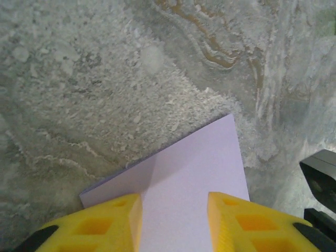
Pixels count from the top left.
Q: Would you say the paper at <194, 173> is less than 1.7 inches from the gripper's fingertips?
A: yes
